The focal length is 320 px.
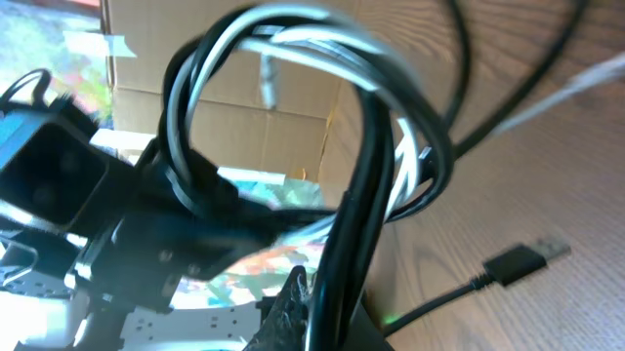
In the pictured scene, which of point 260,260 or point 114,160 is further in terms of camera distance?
point 260,260

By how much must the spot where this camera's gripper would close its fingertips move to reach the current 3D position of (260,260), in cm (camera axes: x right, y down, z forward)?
(-17.8, 27.8, 104.8)

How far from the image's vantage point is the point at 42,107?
142 mm

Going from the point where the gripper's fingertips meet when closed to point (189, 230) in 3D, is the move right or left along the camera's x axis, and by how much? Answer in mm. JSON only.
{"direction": "left", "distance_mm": 59}

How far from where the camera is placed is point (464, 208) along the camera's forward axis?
1.028ft

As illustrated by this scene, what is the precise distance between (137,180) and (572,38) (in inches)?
12.00

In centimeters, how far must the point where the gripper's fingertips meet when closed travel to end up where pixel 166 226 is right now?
9.7

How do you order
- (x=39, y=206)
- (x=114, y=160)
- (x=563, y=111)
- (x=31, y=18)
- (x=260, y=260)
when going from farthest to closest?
(x=260, y=260)
(x=31, y=18)
(x=563, y=111)
(x=114, y=160)
(x=39, y=206)

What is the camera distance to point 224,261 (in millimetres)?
174

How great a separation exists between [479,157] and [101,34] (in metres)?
0.874

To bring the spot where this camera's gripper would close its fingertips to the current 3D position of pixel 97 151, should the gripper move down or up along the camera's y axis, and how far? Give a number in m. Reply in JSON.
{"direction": "up", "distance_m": 0.046}

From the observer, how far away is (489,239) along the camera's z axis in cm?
27.6

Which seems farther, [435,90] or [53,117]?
[435,90]

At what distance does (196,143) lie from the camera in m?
0.918

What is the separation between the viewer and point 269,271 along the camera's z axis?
3.845 ft

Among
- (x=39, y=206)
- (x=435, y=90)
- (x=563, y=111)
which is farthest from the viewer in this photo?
(x=435, y=90)

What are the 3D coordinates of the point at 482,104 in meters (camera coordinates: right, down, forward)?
(0.168, -0.067, 0.306)

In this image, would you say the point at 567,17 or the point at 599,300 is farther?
the point at 567,17

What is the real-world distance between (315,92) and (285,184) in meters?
0.311

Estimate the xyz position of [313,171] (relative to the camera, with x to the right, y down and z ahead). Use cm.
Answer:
(1.4, -0.9, 99.7)

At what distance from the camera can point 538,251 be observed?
229 mm

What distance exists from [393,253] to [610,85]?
314mm

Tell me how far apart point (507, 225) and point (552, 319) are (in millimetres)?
73

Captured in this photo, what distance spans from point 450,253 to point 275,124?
671 millimetres

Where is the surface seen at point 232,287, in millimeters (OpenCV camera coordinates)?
(-287, 424, 1184)

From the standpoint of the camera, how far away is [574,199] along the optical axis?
20.8 centimetres

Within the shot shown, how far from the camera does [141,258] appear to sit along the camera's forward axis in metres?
0.164
